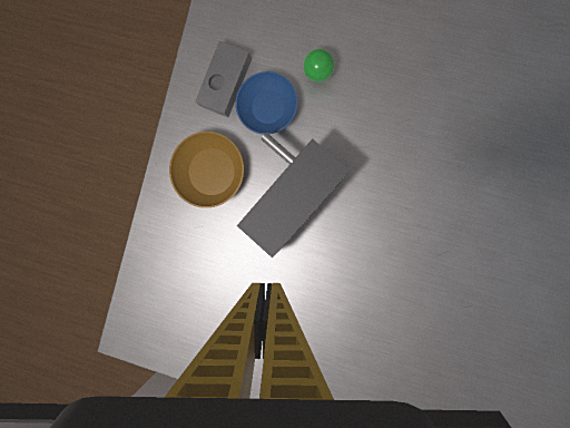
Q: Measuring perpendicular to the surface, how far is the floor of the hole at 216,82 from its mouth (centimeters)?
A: 0.8
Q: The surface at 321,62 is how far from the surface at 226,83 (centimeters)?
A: 13.4
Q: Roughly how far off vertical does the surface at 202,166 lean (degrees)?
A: 90
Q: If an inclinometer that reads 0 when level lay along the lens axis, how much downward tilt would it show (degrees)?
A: 84
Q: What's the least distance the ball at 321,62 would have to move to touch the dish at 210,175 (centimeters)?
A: 13.7
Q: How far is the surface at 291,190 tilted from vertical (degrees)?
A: 90
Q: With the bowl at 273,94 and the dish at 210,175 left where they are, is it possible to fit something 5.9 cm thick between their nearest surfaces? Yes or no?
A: no
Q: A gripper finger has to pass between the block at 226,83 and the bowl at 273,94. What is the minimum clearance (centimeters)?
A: 0.7
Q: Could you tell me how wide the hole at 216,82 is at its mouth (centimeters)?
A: 2.3
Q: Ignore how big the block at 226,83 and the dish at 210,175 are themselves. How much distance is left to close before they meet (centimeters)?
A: 3.0
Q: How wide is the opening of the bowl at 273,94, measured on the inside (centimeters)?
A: 8.3
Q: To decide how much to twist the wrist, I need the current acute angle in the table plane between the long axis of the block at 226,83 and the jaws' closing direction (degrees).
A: 68
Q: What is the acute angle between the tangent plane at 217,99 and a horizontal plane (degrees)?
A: 0
